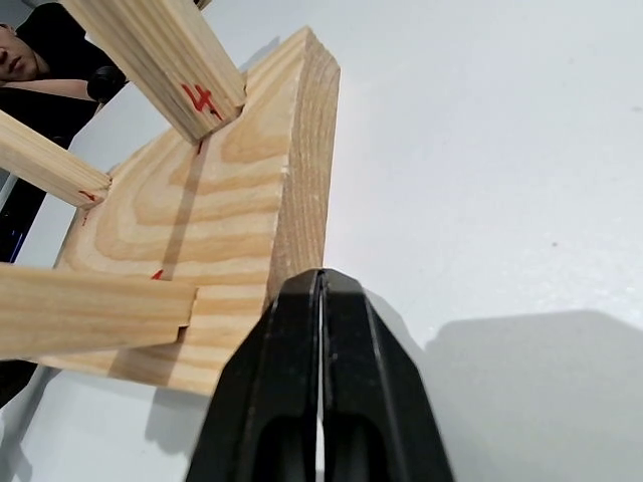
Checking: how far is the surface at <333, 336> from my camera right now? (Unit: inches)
2.6

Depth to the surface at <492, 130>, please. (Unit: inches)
4.0

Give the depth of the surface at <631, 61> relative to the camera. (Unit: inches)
3.3

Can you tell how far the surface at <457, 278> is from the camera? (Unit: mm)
91

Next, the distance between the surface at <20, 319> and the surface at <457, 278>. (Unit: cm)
12.7

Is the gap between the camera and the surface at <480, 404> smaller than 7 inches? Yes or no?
Yes

